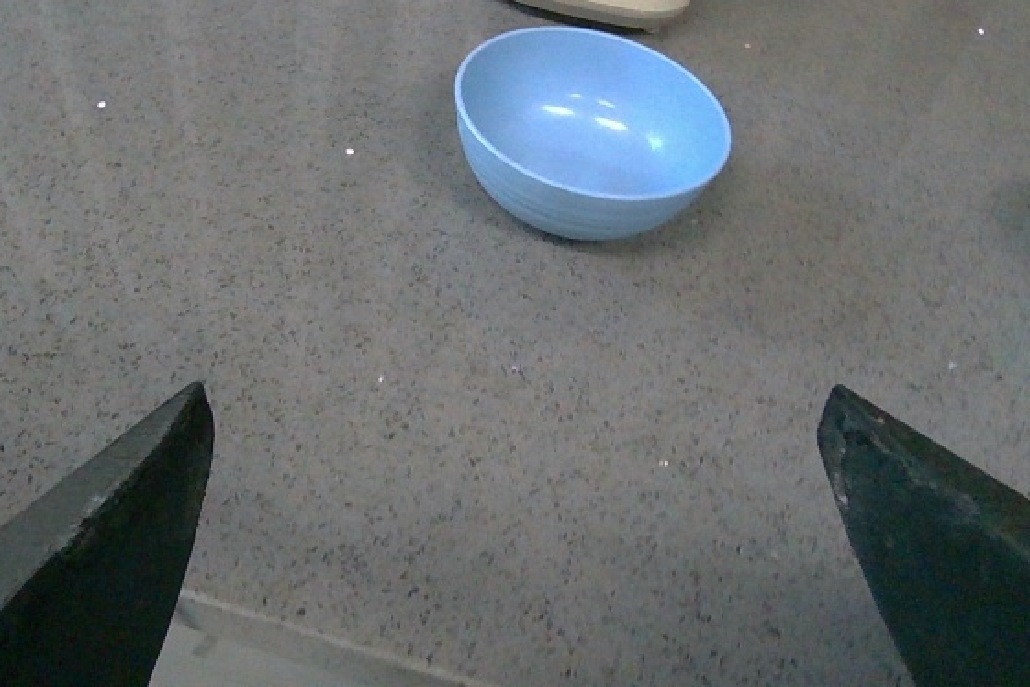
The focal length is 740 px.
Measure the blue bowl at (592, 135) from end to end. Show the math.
Physical size ≈ 12.7 cm
Endpoints: (459, 134), (729, 134)
Apparent size = 729 − 459 = 270 px
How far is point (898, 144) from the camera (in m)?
0.439
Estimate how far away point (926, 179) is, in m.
0.417
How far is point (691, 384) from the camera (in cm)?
30.3
